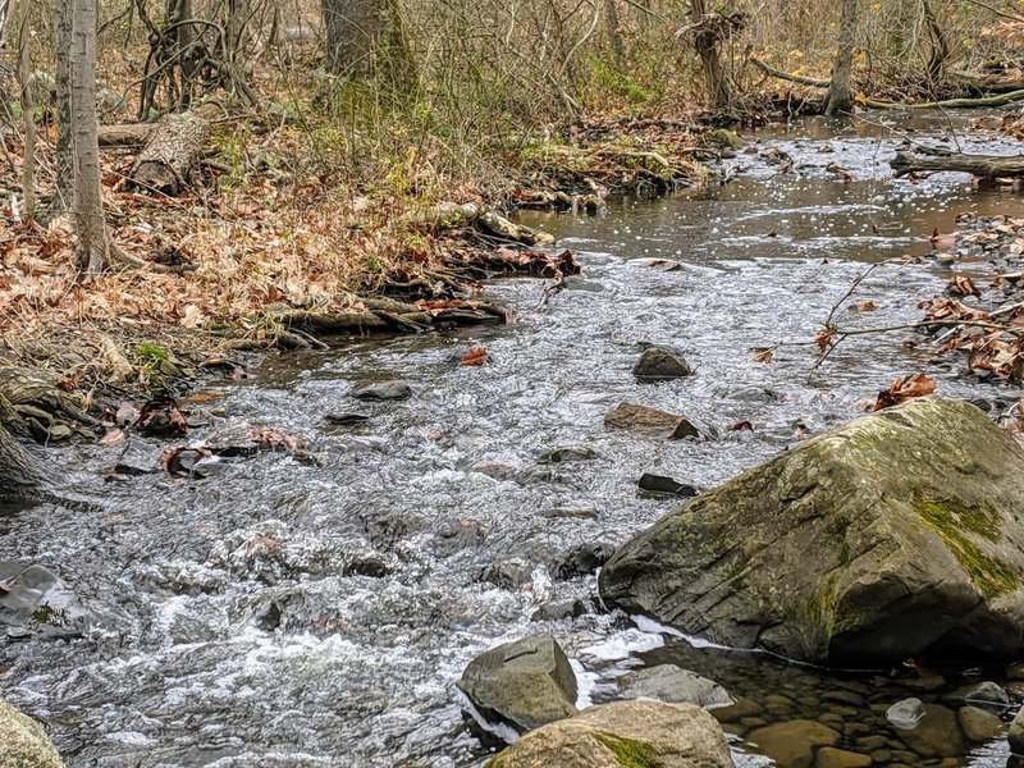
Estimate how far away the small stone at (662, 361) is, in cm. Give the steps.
Endpoints: (632, 372), (690, 367)
Real span ≈ 37.3 cm
Span in the image = √((690 - 632)² + (372 - 367)²) = 58 px
Focal length ≈ 1010 px
Depth = focal length × real span / span in the image = 1010 × 37.3 / 58 = 649.5 cm
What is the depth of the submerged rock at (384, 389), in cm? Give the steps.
Endpoints: (349, 392), (412, 390)
Real span ≈ 38.3 cm
Span in the image = √((412 - 349)² + (392 - 390)²) = 63 px
Depth = focal length × real span / span in the image = 1010 × 38.3 / 63 = 614.0 cm
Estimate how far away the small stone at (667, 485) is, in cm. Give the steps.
Endpoints: (636, 482), (699, 493)
Real span ≈ 29.6 cm
Span in the image = √((699 - 636)² + (493 - 482)²) = 64 px
Depth = focal length × real span / span in the image = 1010 × 29.6 / 64 = 467.1 cm
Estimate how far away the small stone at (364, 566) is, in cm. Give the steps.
Endpoints: (344, 567), (391, 570)
Real span ≈ 19.5 cm
Span in the image = √((391 - 344)² + (570 - 567)²) = 47 px
Depth = focal length × real span / span in the image = 1010 × 19.5 / 47 = 419.0 cm
